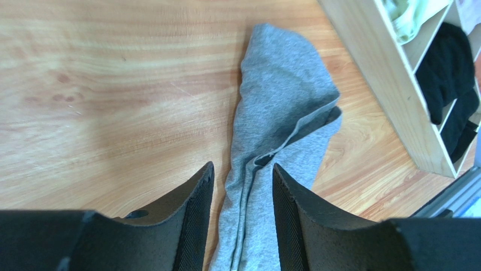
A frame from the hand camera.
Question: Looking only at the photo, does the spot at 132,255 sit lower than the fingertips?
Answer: yes

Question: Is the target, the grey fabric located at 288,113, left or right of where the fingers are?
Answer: right

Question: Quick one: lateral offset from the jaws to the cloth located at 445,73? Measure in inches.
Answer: right 8.9

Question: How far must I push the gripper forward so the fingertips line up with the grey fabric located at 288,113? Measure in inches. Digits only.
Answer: 2.6

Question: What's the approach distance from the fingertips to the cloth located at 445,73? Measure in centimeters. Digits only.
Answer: 15.1

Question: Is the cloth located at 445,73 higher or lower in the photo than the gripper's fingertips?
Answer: higher

